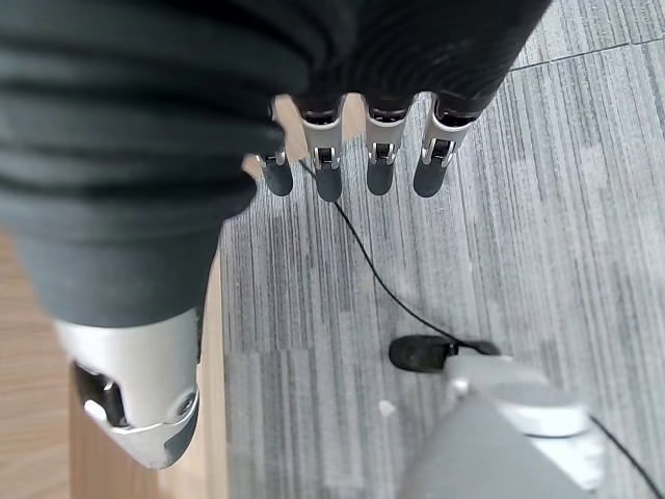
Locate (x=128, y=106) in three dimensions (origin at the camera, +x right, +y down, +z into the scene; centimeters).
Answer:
(-2.5, -2.1, 4.3)

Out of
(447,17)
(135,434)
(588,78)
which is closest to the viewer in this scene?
(447,17)

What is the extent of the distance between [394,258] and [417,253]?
0.04 m

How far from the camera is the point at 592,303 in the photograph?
0.53 meters

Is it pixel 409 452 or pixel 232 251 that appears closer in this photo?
pixel 409 452

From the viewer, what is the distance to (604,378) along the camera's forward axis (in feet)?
1.68

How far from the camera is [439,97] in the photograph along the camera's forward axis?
4.13 inches

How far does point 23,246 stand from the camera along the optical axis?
0.05m

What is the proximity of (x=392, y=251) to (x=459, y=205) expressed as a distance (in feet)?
0.48

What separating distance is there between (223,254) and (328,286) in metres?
0.26

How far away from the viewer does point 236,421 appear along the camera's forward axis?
0.69 metres

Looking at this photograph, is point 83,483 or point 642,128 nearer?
point 642,128

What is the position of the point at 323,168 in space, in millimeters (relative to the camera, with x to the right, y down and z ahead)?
(4, -51, 169)

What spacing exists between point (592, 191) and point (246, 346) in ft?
2.29

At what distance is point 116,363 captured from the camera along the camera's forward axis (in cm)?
7.0

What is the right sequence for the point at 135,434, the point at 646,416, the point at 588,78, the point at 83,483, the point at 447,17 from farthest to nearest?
the point at 83,483 > the point at 588,78 > the point at 646,416 > the point at 135,434 > the point at 447,17

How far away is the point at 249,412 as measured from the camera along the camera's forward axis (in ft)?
2.23

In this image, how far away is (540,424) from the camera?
26.8cm

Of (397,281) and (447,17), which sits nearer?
(447,17)

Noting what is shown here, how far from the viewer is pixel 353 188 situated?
0.67 metres

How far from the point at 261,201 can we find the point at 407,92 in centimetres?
67.3

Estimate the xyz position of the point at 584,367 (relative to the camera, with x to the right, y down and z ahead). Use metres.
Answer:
(0.427, 0.160, 0.521)

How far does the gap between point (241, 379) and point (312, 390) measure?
0.518 ft
